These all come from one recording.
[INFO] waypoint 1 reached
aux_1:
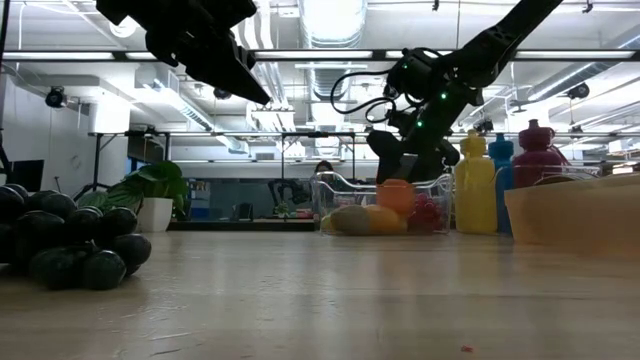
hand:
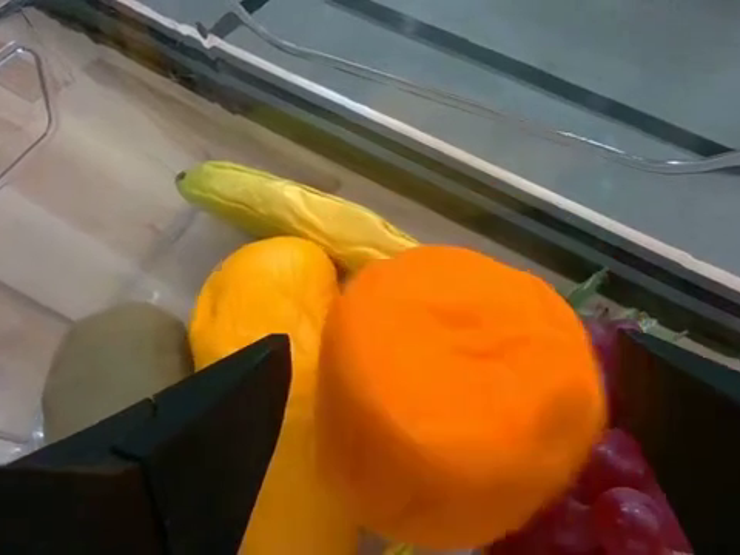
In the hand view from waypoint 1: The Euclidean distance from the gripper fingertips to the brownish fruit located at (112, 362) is 113 mm.
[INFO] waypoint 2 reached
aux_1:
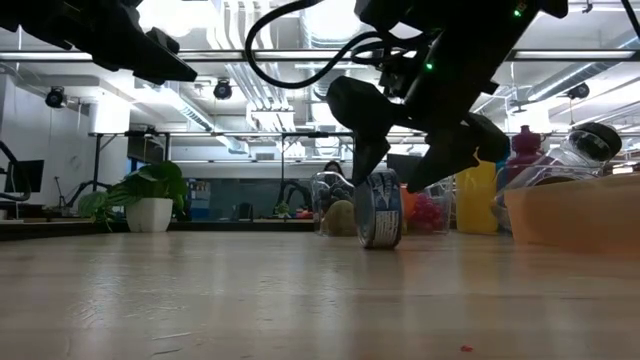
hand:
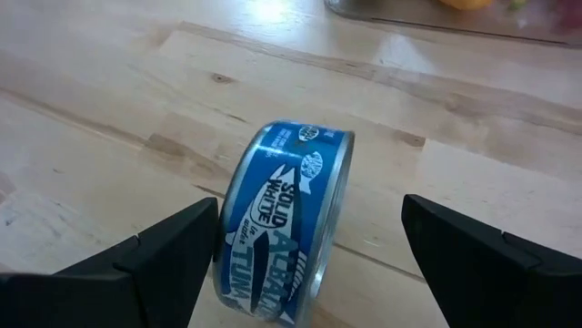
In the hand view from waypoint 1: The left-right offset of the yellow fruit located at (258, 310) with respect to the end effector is 62 mm to the left.
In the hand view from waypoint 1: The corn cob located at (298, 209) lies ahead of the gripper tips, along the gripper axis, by 96 mm.
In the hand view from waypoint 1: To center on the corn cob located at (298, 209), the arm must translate left.
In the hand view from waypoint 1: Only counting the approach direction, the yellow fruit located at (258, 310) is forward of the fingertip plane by 51 mm.
